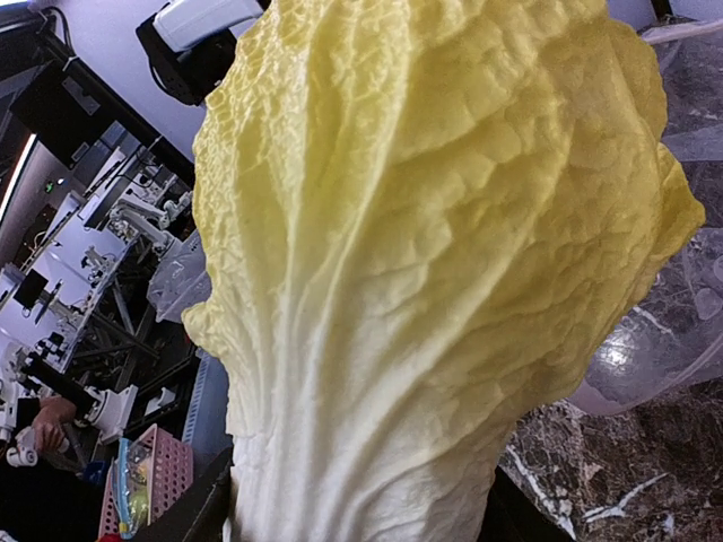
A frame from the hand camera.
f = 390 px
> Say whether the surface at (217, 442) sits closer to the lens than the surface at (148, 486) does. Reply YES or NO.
NO
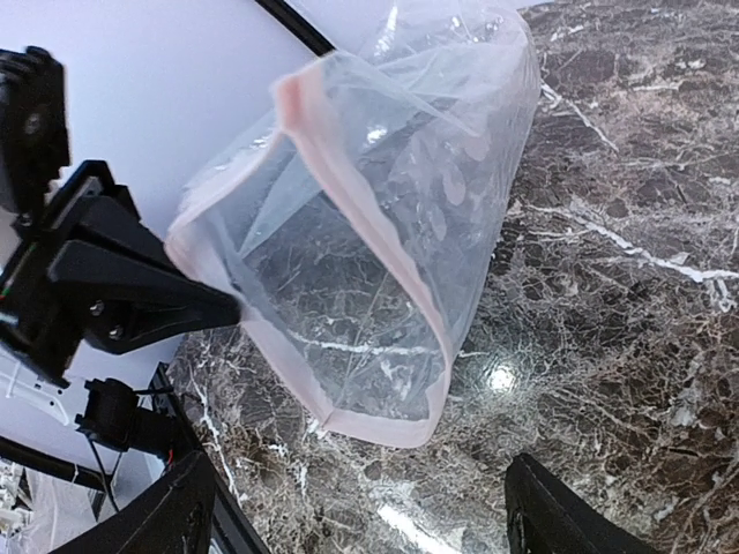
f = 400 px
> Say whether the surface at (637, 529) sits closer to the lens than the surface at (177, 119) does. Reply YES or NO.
YES
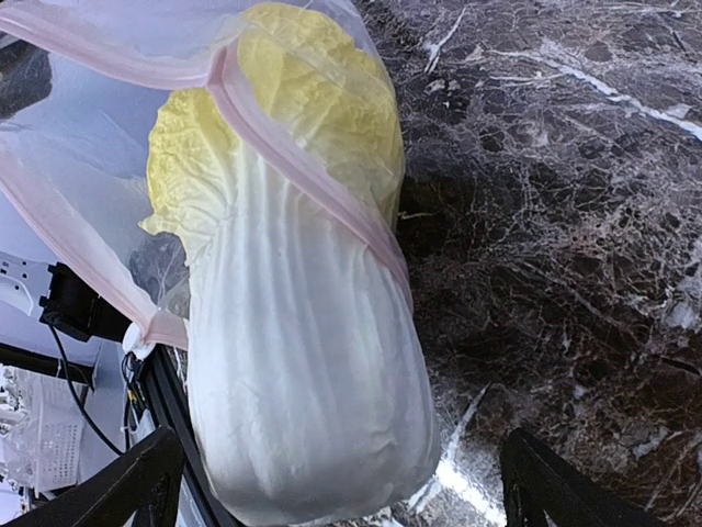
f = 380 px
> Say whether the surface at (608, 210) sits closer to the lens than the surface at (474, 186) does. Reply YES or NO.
YES
